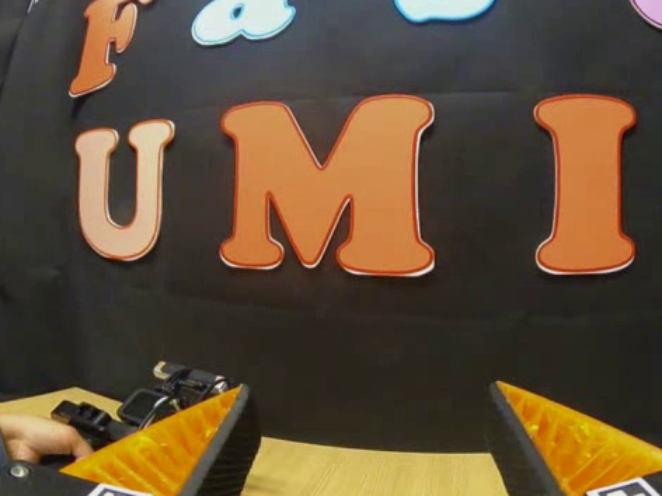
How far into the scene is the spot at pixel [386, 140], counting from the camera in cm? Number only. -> 65.9
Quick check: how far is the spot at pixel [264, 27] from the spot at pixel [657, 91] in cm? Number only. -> 69.9
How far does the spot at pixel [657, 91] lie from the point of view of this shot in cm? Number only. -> 52.1
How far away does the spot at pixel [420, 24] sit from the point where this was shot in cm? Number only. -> 63.9
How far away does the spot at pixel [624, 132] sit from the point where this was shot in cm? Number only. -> 54.5
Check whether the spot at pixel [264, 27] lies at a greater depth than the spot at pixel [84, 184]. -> no
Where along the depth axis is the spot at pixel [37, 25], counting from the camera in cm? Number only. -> 91.5
